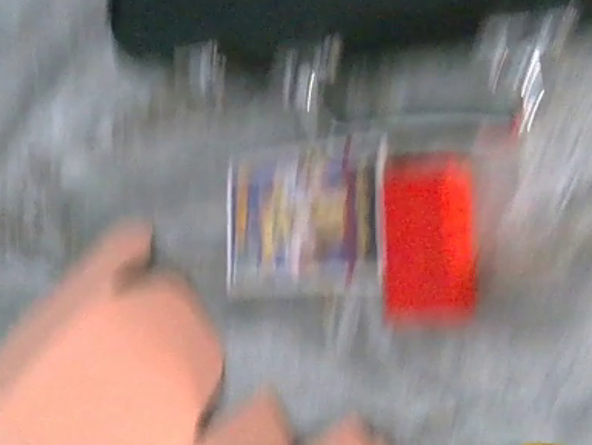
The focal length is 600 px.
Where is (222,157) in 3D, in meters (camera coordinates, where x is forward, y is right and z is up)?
(0.334, -0.041, 0.035)

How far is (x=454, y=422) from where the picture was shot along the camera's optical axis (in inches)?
9.80

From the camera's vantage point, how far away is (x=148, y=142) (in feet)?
1.207

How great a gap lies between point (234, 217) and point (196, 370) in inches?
3.44

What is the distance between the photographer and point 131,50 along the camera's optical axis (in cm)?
29.2

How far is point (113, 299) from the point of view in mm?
352

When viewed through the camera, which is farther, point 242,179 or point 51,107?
point 51,107

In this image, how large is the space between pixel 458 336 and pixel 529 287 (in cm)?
3.6

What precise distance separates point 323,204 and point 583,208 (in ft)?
0.353

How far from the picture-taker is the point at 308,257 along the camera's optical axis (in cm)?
27.5

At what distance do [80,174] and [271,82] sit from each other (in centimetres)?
15.8

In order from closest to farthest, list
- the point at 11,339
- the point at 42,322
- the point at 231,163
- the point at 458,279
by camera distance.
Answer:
the point at 458,279 → the point at 231,163 → the point at 42,322 → the point at 11,339

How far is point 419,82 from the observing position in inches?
10.75

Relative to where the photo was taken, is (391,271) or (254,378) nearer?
(391,271)

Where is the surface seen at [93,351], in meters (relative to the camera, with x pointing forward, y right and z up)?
(0.350, -0.119, -0.076)

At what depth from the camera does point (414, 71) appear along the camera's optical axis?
27.5cm

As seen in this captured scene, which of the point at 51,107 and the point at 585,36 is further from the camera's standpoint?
the point at 51,107

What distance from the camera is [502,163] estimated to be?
0.250m

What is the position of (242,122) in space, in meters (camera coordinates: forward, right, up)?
(0.329, -0.029, 0.054)

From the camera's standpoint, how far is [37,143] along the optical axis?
429mm

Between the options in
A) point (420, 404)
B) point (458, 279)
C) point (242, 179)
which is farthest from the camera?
point (242, 179)

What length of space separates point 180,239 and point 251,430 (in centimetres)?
11.4
